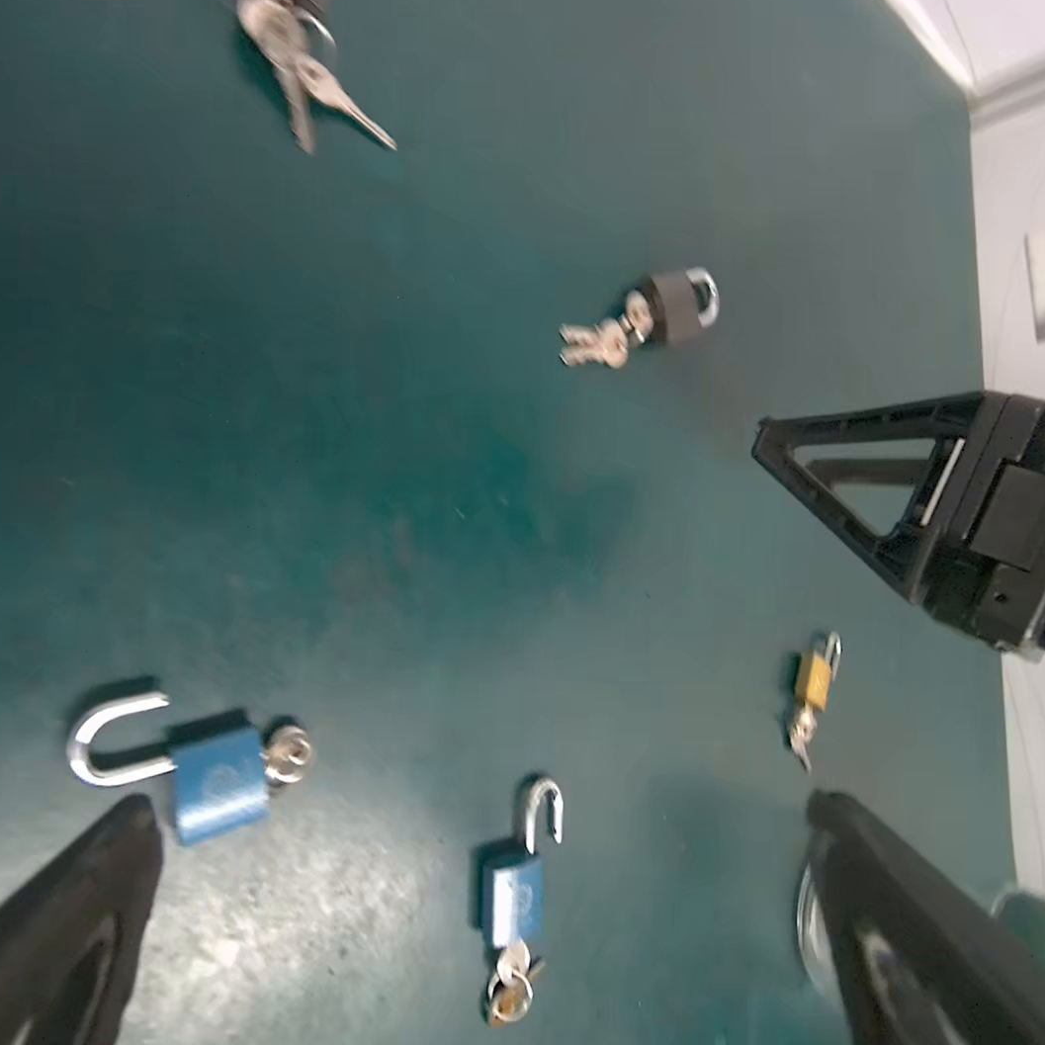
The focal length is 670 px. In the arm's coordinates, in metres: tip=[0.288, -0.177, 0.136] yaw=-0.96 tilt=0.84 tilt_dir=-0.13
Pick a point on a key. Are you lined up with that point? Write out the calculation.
Key: pixel (317, 77)
Spot straight below the gripper: (208, 687)
Gap right in the image ≈ 0.028 m
Gap up in the image ≈ 0.189 m
Image right, in the arm's axes = (cos(yaw), sin(yaw)) = (cos(-0.96), sin(-0.96)) = (0.574, -0.819)
Image up, in the arm's axes = (-sin(yaw), cos(yaw)) = (0.819, 0.574)
Move = gap right * image right + gap up * image up = 0.028 * (0.574, -0.819) + 0.189 * (0.819, 0.574) = (0.171, 0.086) m
Target = tip + move = (0.288, -0.177) + (0.171, 0.086) = (0.459, -0.091) m
Length of the move = sqrt(0.171^2 + 0.086^2) = 0.191 m
Lined up (within 0.02 m)? 0.191 >= 0.02, so no
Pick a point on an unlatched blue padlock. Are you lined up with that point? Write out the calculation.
Unlatched blue padlock: pixel (515, 868)
Spot straight below the gripper: (208, 687)
Gap right in the image ≈ 0.108 m
Gap up in the image ≈ -0.073 m
Image right, in the arm's axes = (cos(yaw), sin(yaw)) = (cos(-0.96), sin(-0.96)) = (0.574, -0.819)
Image up, in the arm's axes = (-sin(yaw), cos(yaw)) = (0.819, 0.574)
Move = gap right * image right + gap up * image up = 0.108 * (0.574, -0.819) + (-0.073) * (0.819, 0.574) = (0.002, -0.130) m
Target = tip + move = (0.288, -0.177) + (0.002, -0.130) = (0.290, -0.307) m
Length of the move = sqrt(0.002^2 + (-0.130)^2) = 0.130 m
Lined up (within 0.02 m)? 0.130 >= 0.02, so no
